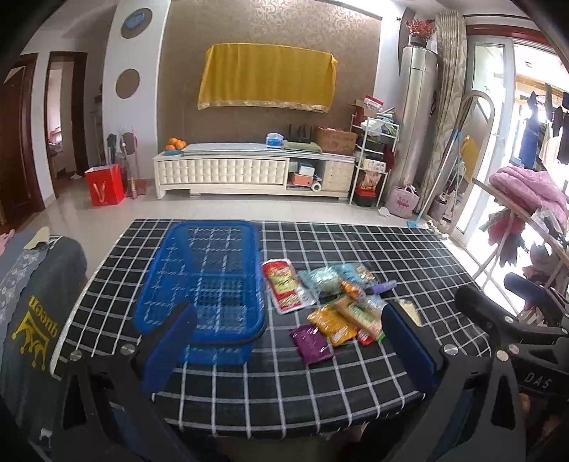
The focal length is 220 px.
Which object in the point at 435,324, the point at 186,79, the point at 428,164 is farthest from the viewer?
the point at 428,164

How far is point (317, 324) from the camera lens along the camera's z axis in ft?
1.29

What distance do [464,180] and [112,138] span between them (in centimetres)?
413.0

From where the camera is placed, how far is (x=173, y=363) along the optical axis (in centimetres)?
7.6

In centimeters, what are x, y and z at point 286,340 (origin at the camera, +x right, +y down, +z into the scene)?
(-0.3, 18.5, 36.4)

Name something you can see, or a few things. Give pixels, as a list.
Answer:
- balcony door [490,135]

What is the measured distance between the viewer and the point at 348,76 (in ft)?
5.28

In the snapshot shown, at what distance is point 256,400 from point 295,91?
6.725ft

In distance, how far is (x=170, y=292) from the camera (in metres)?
0.35

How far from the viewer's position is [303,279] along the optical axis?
0.48 m

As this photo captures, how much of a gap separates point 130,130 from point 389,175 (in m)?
2.59

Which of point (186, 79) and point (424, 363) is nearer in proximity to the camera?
point (424, 363)

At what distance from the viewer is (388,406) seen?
0.25 meters

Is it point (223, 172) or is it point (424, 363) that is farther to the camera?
point (223, 172)

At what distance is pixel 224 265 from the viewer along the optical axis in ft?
1.65

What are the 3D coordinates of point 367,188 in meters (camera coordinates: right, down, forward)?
(0.741, -0.459, 1.895)

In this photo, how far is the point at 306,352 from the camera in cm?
33.9

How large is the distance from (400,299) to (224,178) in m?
1.61
